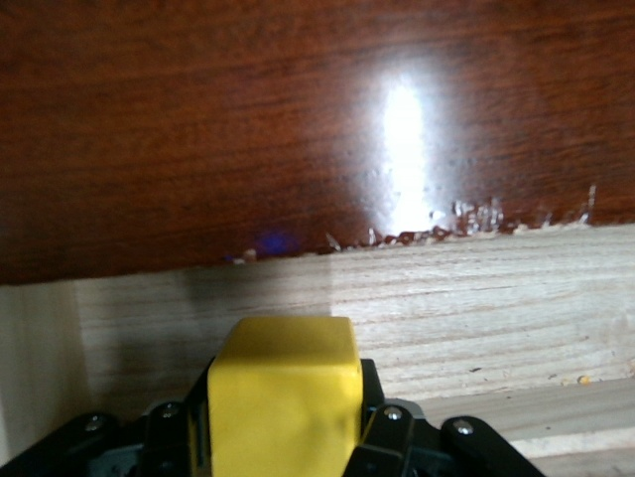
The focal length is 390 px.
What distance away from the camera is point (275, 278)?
0.185 meters

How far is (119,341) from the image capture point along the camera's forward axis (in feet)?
0.596

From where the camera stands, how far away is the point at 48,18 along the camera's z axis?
9.2 centimetres

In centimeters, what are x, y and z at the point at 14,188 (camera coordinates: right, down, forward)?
(-7.5, -1.3, 9.3)

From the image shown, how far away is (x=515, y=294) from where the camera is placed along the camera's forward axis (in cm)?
19.3

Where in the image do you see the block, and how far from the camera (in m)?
[282, 403], 0.118 m

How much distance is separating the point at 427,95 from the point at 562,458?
0.160 m

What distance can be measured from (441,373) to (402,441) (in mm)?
101

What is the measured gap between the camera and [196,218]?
9.6 centimetres

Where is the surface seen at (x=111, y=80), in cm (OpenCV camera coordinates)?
(-5.1, -3.9, 9.3)

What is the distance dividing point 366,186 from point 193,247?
4.6 cm

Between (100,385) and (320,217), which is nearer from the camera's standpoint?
(320,217)

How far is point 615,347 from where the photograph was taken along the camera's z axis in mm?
200

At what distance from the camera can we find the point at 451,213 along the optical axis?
0.326 feet

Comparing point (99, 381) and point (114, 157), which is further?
point (99, 381)

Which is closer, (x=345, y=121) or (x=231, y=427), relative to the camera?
(x=345, y=121)

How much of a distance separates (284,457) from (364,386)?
1.35 inches

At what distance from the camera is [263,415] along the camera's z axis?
4.66 inches
